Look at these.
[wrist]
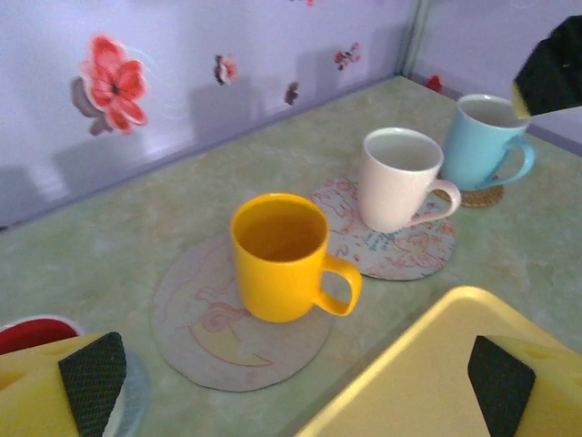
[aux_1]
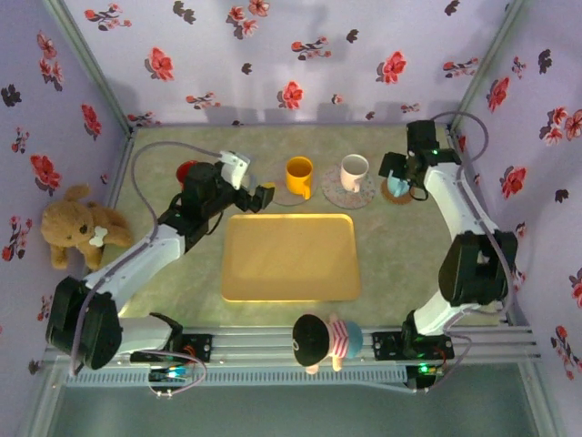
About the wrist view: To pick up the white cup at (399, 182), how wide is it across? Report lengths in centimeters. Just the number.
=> 9.1
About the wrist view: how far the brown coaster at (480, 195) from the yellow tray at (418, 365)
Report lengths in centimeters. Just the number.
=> 26.9
